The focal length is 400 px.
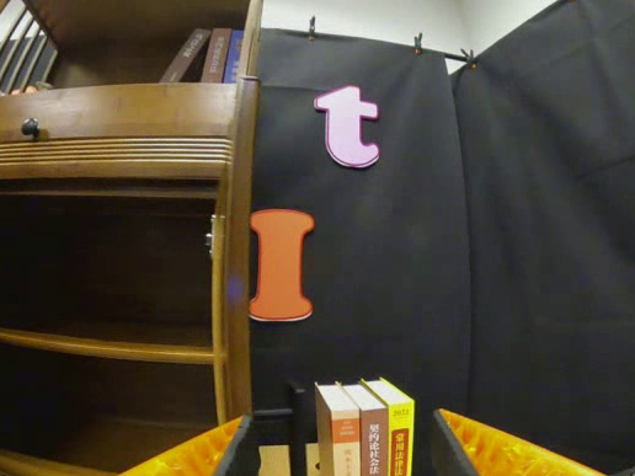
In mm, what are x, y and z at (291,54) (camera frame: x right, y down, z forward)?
(-95, -692, 1186)

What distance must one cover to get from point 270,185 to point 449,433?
3.258ft

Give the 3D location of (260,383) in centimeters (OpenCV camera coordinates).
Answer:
(-15.4, 43.5, 97.3)

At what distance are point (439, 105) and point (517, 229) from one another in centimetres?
56.2

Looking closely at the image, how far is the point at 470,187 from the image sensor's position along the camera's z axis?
118.7cm

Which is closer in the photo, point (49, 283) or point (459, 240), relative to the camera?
point (49, 283)

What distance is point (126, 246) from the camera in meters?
0.821

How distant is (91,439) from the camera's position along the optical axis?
601mm

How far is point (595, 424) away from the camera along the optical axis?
612 mm

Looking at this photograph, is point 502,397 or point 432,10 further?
point 432,10

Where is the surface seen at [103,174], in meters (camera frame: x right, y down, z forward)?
(-0.268, -0.090, 0.438)

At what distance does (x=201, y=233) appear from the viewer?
0.847 m

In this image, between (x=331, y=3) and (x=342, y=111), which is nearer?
(x=342, y=111)

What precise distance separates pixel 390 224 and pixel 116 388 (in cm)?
87.3

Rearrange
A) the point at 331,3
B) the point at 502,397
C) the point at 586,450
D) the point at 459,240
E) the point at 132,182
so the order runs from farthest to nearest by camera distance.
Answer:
the point at 331,3, the point at 459,240, the point at 502,397, the point at 586,450, the point at 132,182

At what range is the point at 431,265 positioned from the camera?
109.1cm

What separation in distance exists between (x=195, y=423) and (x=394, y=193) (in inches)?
34.59

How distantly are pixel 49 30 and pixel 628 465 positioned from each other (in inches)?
71.86

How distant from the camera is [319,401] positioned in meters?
0.619

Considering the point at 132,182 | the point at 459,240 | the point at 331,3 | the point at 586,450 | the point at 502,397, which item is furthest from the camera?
the point at 331,3

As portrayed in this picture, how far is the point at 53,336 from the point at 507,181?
1142 mm

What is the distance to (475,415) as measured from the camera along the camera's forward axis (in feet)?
3.240

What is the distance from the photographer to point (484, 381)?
0.990 metres
